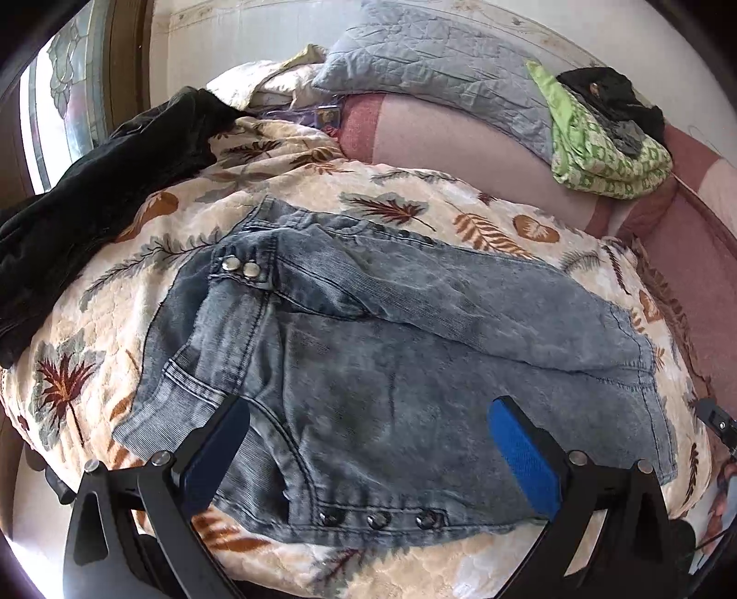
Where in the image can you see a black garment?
(92,194)

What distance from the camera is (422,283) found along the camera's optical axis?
0.264 metres

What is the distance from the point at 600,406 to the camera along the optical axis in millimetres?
230

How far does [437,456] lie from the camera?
7.16 inches

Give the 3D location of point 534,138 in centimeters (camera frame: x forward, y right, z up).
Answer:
(47.9, 39.1, 41.7)

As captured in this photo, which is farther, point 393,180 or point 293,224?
point 393,180

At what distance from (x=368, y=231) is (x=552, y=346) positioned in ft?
0.845

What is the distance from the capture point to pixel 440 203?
459 mm

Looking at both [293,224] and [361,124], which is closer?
[293,224]

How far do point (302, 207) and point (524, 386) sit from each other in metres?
0.370

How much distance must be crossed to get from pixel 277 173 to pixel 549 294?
1.570 ft

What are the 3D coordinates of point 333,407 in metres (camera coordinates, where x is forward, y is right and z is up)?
(0.183, -0.023, -0.061)

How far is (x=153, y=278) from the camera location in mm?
242

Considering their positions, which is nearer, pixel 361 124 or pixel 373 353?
pixel 373 353

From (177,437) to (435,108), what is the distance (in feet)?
2.401

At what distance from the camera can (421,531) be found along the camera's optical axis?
0.145 metres

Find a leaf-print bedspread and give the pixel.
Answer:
[115,322]

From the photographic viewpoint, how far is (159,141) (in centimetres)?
30.6

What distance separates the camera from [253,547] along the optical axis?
0.434ft
